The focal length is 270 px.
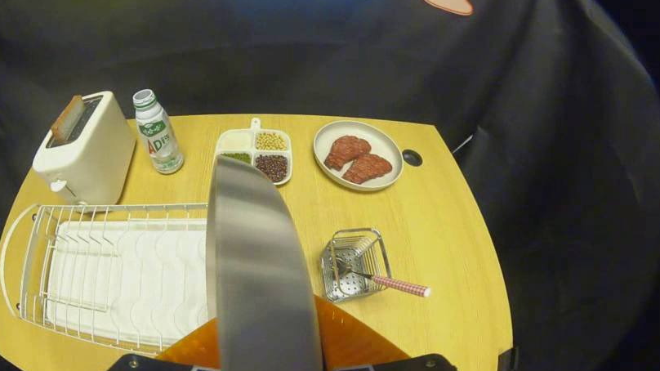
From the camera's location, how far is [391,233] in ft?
1.589

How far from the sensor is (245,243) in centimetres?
8.5

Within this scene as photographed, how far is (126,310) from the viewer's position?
272 mm

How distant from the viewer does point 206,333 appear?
3.32 inches

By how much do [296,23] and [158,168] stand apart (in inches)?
18.36

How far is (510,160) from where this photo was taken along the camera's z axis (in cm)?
77.5

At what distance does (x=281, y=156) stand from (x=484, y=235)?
1.608 feet

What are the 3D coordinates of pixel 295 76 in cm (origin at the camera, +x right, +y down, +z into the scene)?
(-7.8, -31.7, 62.2)

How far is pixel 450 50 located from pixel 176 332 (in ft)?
3.096

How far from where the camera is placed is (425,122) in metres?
0.851

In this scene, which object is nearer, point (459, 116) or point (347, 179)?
point (347, 179)

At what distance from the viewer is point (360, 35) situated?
55.4 cm

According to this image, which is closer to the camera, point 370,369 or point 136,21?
point 370,369

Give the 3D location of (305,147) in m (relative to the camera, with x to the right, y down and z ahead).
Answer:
(-0.052, -0.096, 0.583)

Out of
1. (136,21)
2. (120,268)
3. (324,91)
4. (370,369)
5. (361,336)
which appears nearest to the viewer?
(370,369)

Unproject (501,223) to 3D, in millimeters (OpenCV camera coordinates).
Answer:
(666, 154, 868)

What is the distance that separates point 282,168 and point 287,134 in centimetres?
13.1

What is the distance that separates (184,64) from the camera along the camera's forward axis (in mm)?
503

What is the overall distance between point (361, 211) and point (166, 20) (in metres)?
0.628

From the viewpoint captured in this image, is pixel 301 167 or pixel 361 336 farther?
pixel 301 167

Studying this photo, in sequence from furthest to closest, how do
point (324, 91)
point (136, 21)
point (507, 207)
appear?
point (507, 207)
point (324, 91)
point (136, 21)

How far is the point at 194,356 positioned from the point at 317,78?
691 millimetres

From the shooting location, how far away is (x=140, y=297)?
0.294 meters
